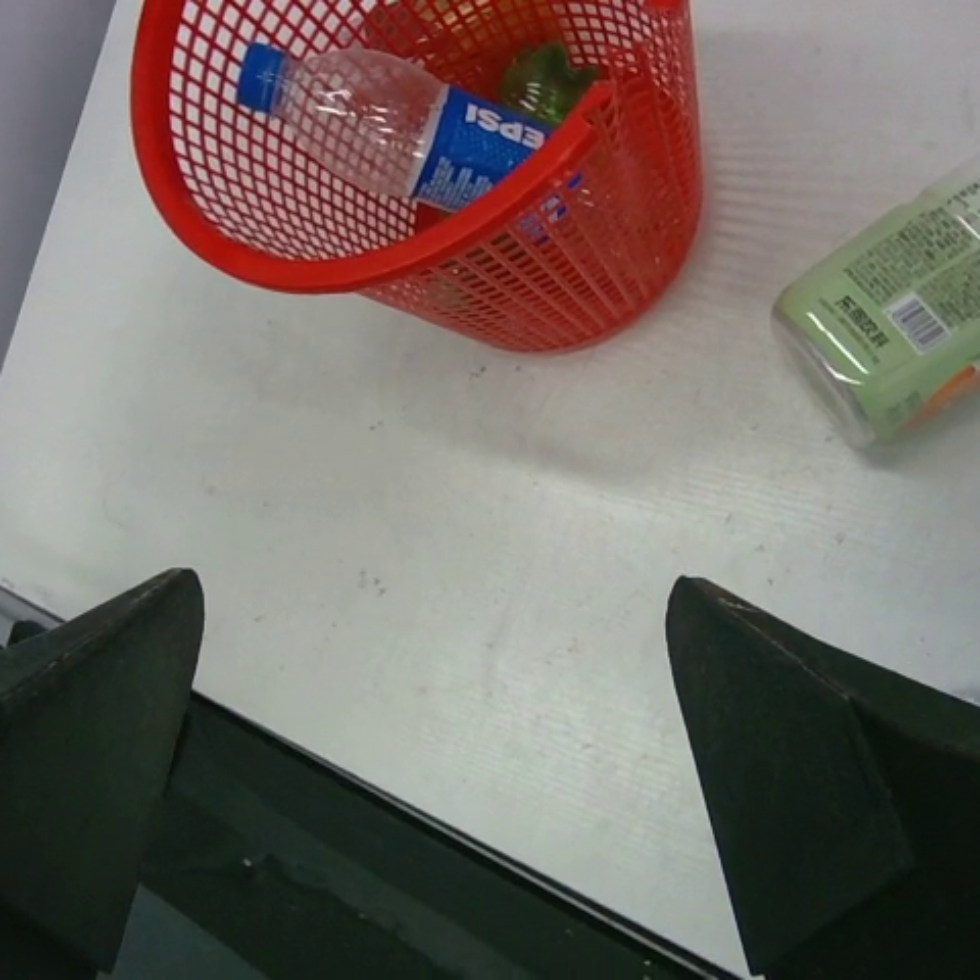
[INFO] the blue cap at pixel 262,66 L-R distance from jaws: Left by 8.4cm
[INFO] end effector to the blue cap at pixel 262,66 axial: 31.2cm
